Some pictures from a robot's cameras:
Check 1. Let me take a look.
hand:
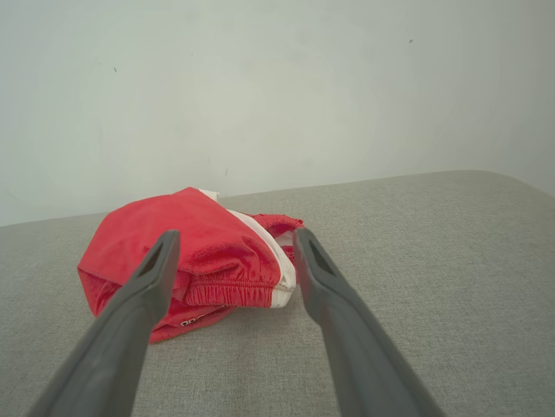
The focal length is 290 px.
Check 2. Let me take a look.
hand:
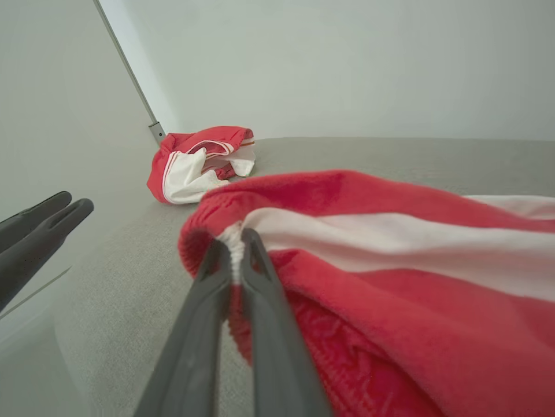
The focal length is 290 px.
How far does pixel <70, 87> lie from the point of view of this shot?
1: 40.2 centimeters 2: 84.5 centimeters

2

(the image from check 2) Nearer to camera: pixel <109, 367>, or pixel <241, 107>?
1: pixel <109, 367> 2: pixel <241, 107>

1

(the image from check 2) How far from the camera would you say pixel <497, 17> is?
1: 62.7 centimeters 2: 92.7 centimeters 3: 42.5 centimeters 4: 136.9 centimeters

3

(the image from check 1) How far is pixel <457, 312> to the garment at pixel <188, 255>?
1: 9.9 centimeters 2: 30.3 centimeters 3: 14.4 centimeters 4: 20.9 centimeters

4

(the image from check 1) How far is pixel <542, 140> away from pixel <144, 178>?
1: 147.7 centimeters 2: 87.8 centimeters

2

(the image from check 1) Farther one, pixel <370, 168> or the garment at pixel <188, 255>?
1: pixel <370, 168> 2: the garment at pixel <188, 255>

1

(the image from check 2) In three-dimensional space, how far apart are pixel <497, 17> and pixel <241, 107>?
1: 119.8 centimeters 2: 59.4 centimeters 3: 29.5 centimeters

2

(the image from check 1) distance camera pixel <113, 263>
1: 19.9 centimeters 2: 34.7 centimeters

1

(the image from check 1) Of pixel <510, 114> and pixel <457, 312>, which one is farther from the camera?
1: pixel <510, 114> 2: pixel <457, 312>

1

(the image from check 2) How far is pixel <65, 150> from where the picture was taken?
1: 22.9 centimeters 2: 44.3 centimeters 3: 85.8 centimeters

3

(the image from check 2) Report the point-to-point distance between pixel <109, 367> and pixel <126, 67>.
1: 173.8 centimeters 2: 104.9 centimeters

2

